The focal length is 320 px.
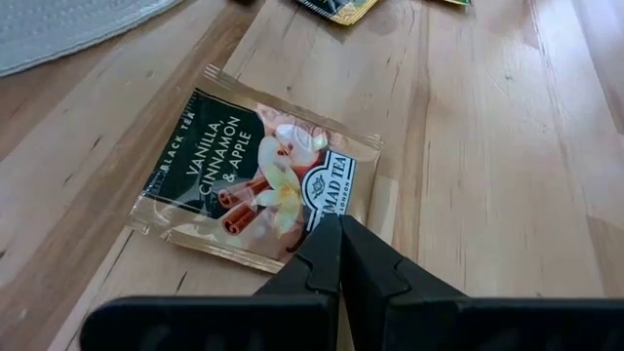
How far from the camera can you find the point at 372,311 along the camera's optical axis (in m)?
0.067

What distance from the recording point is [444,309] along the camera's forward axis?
40mm

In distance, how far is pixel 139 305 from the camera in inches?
1.34

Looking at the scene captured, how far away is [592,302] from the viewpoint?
37mm

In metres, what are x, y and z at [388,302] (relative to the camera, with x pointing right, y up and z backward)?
(0.014, -0.023, -0.059)

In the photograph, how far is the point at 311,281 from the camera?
0.063 metres

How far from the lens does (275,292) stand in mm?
58

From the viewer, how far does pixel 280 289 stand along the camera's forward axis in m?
0.060

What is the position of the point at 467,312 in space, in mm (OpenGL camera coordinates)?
(17, -15, -36)

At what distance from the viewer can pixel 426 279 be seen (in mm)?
65

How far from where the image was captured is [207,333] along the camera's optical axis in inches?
1.39

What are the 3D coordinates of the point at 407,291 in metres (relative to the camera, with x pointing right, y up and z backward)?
(0.018, -0.021, -0.060)
